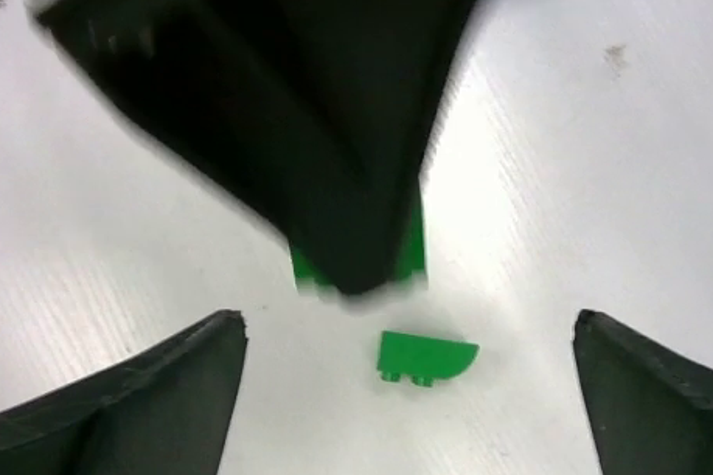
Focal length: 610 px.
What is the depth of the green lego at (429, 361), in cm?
28.7
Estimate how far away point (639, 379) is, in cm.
10.6
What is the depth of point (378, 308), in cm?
32.4
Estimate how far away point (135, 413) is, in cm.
9.5
